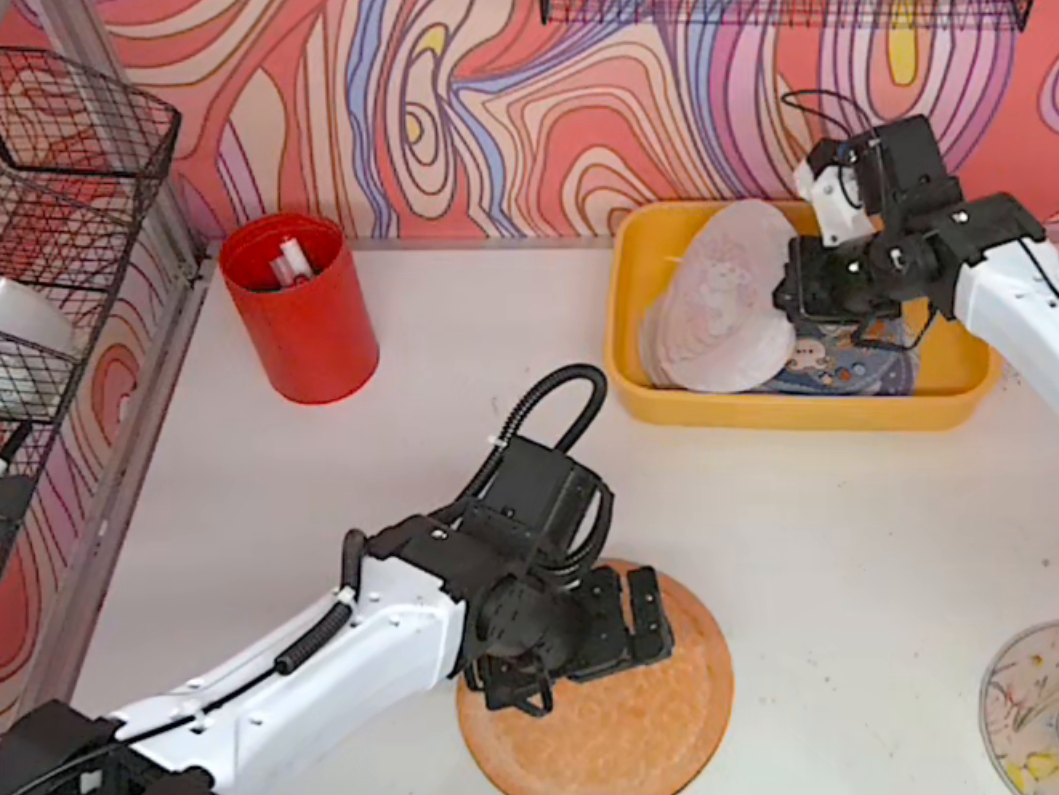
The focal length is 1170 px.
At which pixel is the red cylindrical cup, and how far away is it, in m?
(298, 295), 1.011 m
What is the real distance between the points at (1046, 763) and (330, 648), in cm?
57.7
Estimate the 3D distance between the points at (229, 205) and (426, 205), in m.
0.205
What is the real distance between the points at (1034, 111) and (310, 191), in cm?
73.9
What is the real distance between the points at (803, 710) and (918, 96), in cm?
59.1
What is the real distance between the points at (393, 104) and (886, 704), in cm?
71.3
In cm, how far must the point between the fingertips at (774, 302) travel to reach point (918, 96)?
28.6
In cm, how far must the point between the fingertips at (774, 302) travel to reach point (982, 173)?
33.2
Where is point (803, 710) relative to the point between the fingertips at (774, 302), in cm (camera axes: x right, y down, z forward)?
1.6, 32.3, -9.5
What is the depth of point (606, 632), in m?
0.778
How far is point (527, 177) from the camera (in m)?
1.201
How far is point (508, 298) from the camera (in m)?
1.246
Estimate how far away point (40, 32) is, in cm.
101.6
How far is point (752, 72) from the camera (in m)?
1.122
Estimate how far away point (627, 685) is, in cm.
92.0
